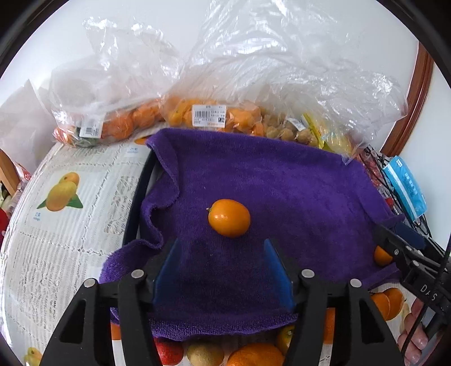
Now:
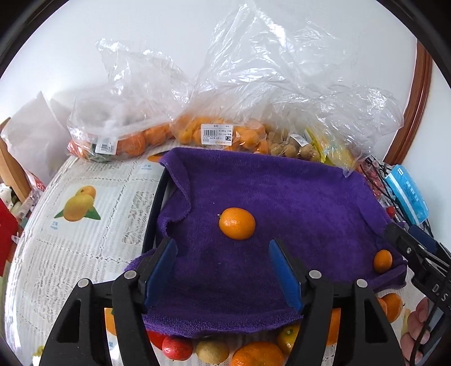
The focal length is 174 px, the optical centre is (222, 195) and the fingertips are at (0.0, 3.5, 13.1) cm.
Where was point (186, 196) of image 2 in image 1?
[174, 180]
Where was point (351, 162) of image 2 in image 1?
[352, 149]
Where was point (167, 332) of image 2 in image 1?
[155, 335]
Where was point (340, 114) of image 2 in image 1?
[341, 98]
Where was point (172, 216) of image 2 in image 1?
[158, 201]
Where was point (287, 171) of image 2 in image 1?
[284, 155]
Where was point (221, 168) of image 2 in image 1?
[214, 150]
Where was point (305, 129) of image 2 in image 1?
[302, 115]
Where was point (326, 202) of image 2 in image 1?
[326, 190]
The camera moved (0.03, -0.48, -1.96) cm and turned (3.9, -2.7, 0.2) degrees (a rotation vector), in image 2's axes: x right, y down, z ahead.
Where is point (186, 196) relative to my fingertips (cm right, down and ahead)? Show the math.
Same point in image 1: (174, 180)
Lens distortion: small
Without the rotation = (174, 180) rotated by (-3.9, 2.7, -0.2) degrees = (183, 192)
Parallax in y = 192 - 196 = -4 px, too small to triangulate
Depth by eye ~ 19.3 cm
Right of the camera = (x - centre x) * depth / focal length = (186 - 222) * 19.3 / 174 = -4.0 cm
Down from the camera = (y - centre y) * depth / focal length = (196 - 195) * 19.3 / 174 = 0.1 cm
Offset = (right, down, depth) - fingertips = (-4.0, 0.1, 19.3) - (0.0, 3.5, 13.1) = (-4.0, -3.4, 6.2) cm
Would closing now pinch that exact spot? no
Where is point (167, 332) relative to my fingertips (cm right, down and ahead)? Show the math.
Same point in image 1: (155, 335)
Lens distortion: too large to triangulate
Depth by eye ~ 9.4 cm
Right of the camera ~ -4.1 cm
Down from the camera ~ 10.2 cm
Offset = (right, down, depth) - fingertips = (-4.1, 10.2, 9.4) - (0.0, 3.5, 13.1) = (-4.1, 6.7, -3.7) cm
Would closing now pinch that exact spot? no
